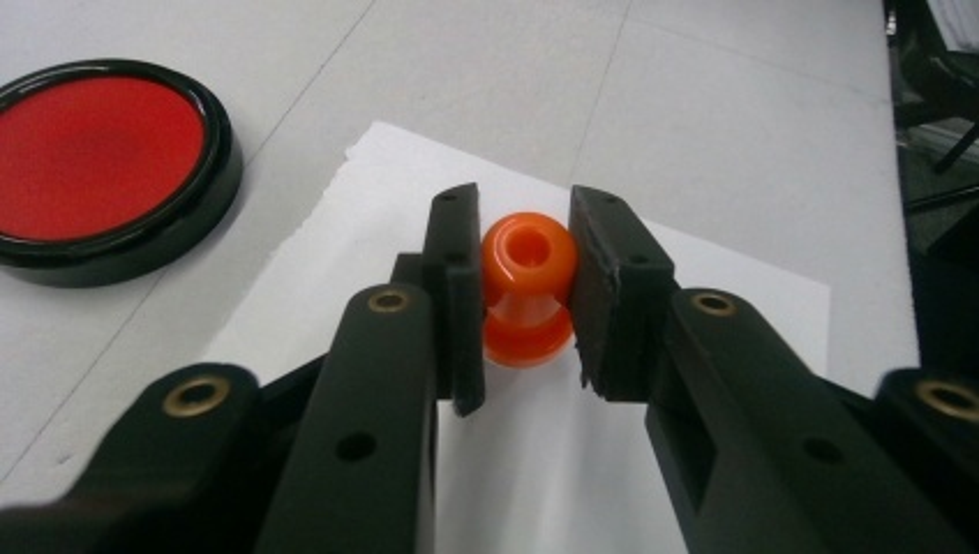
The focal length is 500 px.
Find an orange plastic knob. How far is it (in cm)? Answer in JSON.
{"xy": [527, 245], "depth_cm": 10.4}
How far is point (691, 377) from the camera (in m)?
0.069
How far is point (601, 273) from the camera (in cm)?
8.7
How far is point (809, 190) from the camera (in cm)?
16.6
